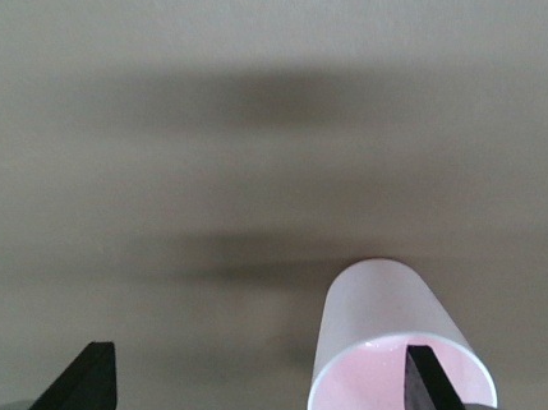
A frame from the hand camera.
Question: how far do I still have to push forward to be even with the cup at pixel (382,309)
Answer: Approximately 4.5 cm.

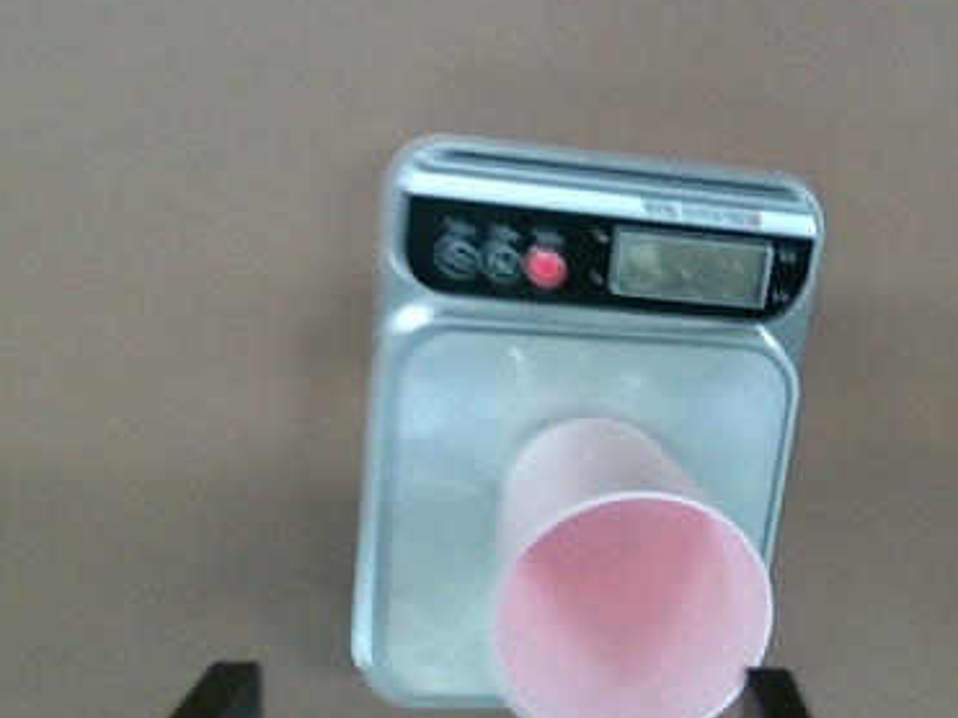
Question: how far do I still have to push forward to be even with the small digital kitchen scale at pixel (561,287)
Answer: Approximately 18.1 cm.

